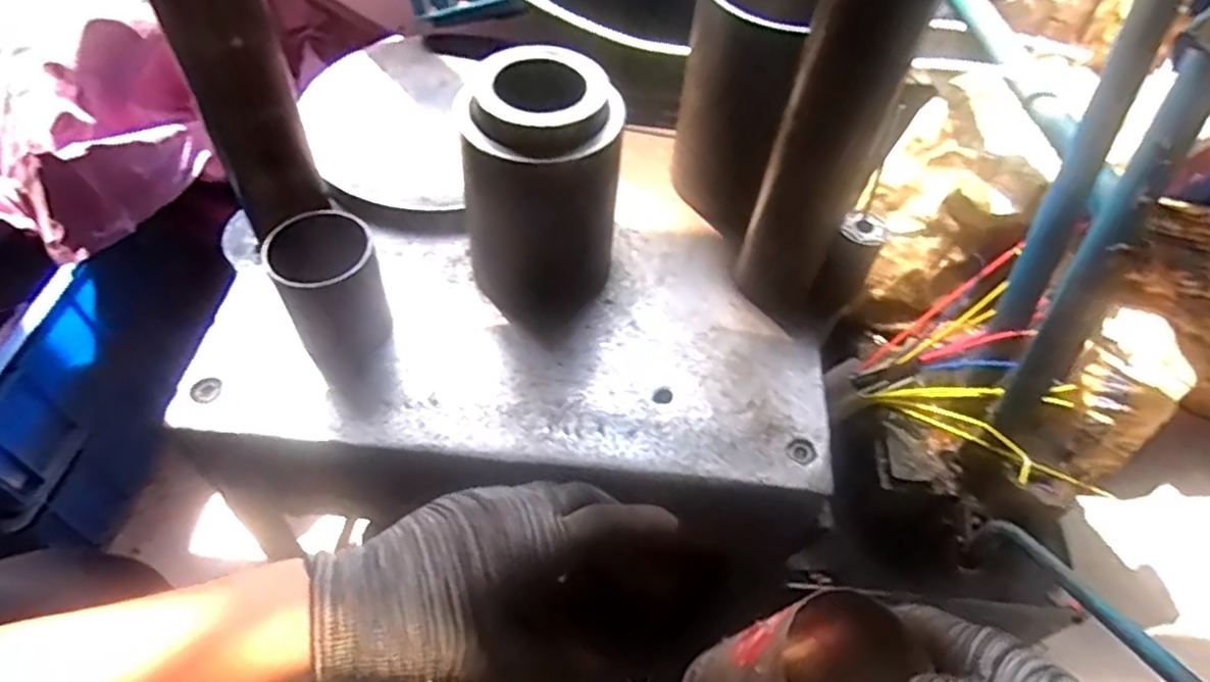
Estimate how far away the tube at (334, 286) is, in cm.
51.5
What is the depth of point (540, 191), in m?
0.474
